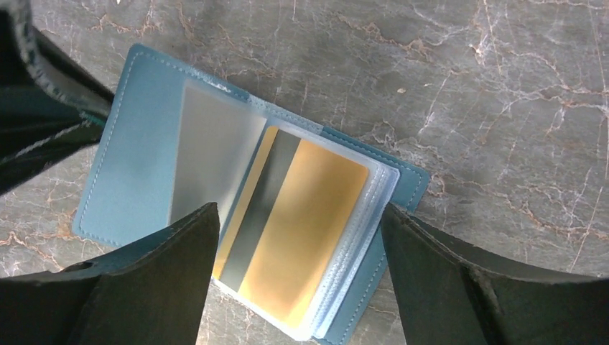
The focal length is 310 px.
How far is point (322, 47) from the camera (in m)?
0.16
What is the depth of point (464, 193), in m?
0.15
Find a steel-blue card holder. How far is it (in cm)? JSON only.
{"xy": [123, 212], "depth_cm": 15.6}
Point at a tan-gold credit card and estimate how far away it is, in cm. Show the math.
Position in the image: (303, 186)
Endpoints: (250, 301), (320, 146)
Apparent span = sqrt((320 - 250)^2 + (301 - 146)^2) = 170 px
Actual span: about 8.5 cm
Depth = focal length * actual span / apparent span = 310 * 8.5 / 170 = 15.5 cm
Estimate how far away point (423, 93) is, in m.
0.15
